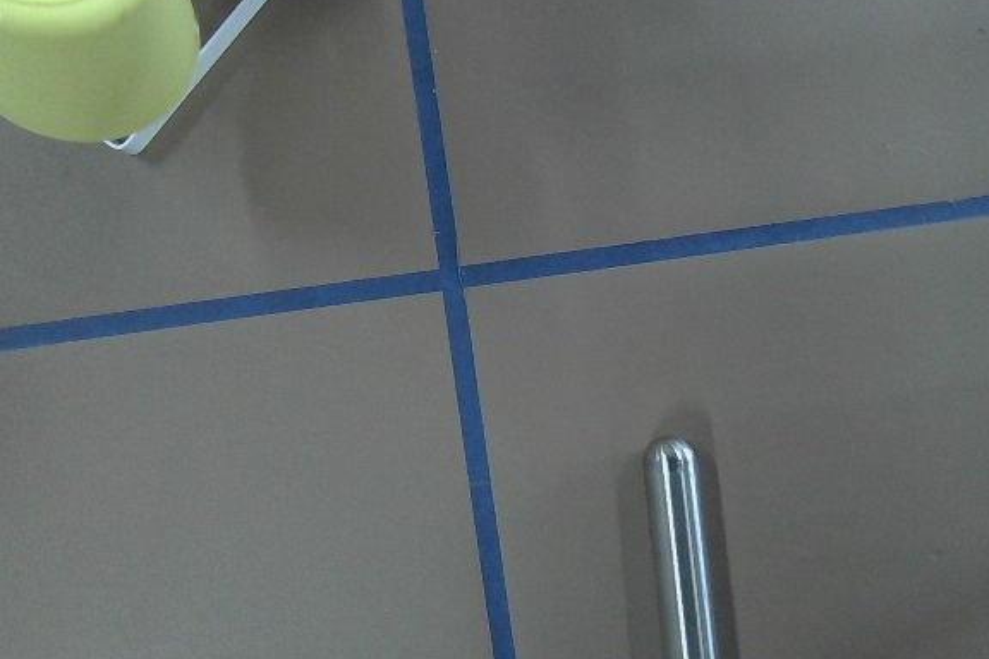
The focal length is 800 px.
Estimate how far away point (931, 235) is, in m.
0.370
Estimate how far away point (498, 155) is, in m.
0.356
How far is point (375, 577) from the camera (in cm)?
35.7
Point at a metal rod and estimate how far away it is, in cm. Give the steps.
Location: (677, 520)
Endpoints: (658, 581), (709, 575)
Apparent span = √((709 - 658)² + (581 - 575)²) = 51 px
Real span ≈ 2.3 cm
Depth = focal length × real span / apparent span = 800 × 2.3 / 51 = 36.1 cm
